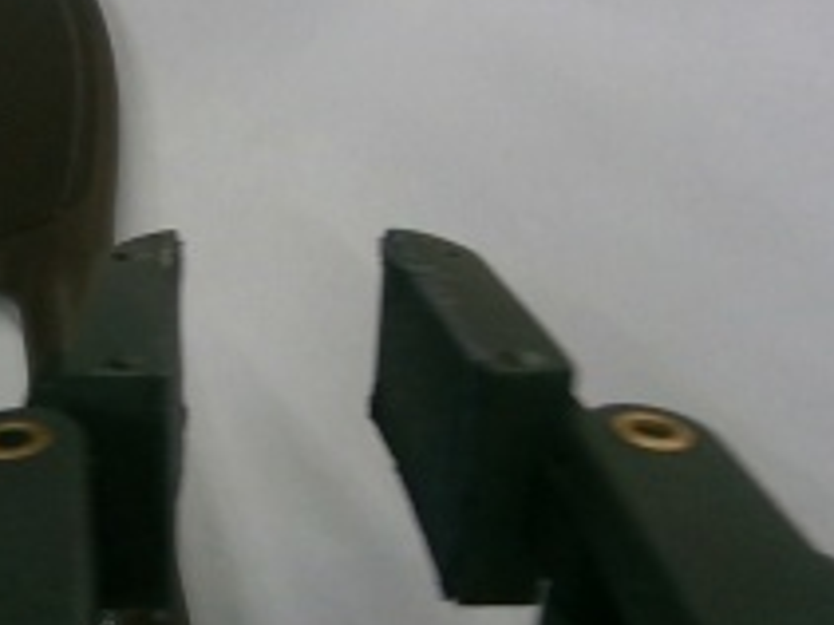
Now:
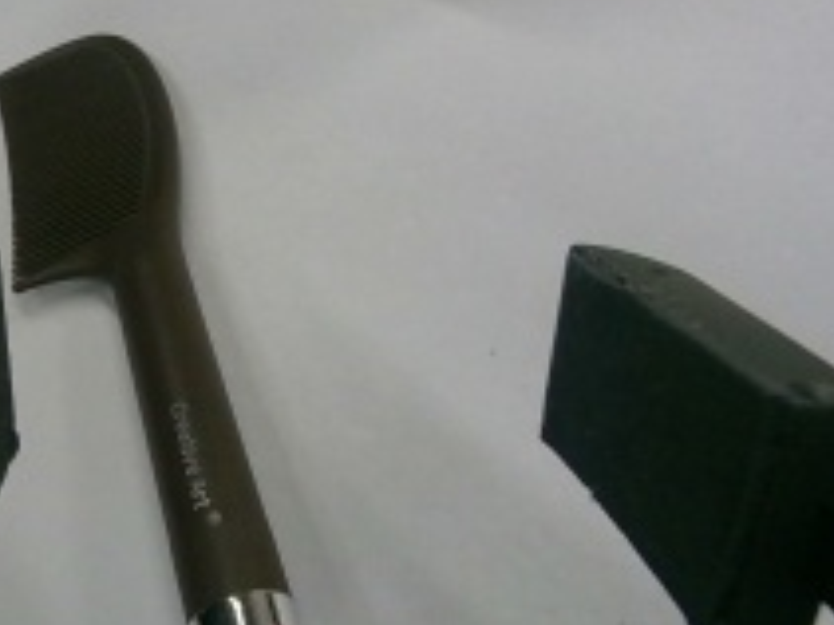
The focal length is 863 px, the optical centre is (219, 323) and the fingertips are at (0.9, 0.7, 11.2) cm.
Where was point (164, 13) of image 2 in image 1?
out of view
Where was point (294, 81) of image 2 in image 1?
[270, 29]
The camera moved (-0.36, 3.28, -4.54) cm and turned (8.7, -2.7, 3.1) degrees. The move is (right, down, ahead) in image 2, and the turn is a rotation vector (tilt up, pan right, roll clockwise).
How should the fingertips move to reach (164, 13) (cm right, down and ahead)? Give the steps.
Match in image 1: out of view, so can't triangulate
Depth ≈ 28.8 cm
Right of the camera = (x - centre x) * depth / focal length = (164 - 219) * 28.8 / 863 = -1.8 cm
Down from the camera = (y - centre y) * depth / focal length = (13 - 323) * 28.8 / 863 = -10.3 cm
From the fingertips = (right, down, depth) - fingertips = (-1.8, -10.3, 28.8) - (0.9, 0.7, 11.2) = (-2.7, -11.0, 17.6) cm
If I closed now, would that point be between the fingertips? no
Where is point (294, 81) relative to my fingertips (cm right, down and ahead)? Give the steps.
Match in image 1: (270, 29)
Lens distortion: small
Corrected for the turn = (270, 29) rotated by (-8.7, 2.7, -3.1) degrees = (296, 165)
Shift in y = 165 - 81 = 84 px
Pixels from centre = 165 - 323 = -158 px
Depth = (focal length * move down - pixels from centre * move ahead) / shift = (863 * 3.28 - (-158) * (-4.54)) / 84 = (2830.64 - 717.32) / 84 = 2113.32 / 84 = 25.2 cm
Right of the camera = (x - centre x) * depth / focal length = (294 - 219) * 25.2 / 863 = 2.2 cm
Down from the camera = (y - centre y) * depth / focal length = (81 - 323) * 25.2 / 863 = -7.1 cm
From the fingertips = (right, down, depth) - fingertips = (2.2, -7.1, 25.2) - (0.9, 0.7, 11.2) = (1.3, -7.8, 14.0) cm
If I closed now, would that point be between the fingertips? no
